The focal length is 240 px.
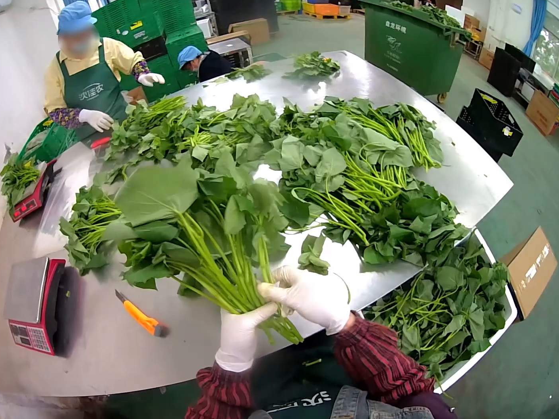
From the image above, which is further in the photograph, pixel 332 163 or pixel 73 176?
pixel 73 176

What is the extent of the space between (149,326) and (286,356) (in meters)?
0.336

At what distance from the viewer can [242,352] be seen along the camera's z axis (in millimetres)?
316

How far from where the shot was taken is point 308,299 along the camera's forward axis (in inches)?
12.78

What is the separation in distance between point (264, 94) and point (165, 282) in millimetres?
1039

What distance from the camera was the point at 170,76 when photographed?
212.7 cm

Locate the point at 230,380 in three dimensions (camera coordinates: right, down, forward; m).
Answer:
(-0.070, 0.260, 0.298)

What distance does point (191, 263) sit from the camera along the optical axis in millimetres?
297

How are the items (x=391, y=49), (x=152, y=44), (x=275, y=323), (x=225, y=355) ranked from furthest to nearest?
(x=391, y=49) → (x=152, y=44) → (x=275, y=323) → (x=225, y=355)

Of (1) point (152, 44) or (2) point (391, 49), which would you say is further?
(2) point (391, 49)

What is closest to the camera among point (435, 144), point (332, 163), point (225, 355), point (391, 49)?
point (225, 355)

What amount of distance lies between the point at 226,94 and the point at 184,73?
157.6cm

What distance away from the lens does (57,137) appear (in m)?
1.147

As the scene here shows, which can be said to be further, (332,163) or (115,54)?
(115,54)

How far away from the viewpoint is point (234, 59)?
275.1 centimetres

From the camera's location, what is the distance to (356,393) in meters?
0.269

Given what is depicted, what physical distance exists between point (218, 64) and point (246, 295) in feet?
6.847

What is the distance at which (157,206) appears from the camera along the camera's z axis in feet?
0.944

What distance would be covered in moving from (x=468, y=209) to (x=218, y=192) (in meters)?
0.755

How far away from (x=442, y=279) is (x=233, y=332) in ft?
2.170

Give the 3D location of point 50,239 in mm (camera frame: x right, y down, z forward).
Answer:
(-866, 109, 615)

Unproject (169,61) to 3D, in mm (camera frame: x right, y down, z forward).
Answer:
(-1104, -1540, 1994)

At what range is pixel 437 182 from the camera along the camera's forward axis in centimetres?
69.8
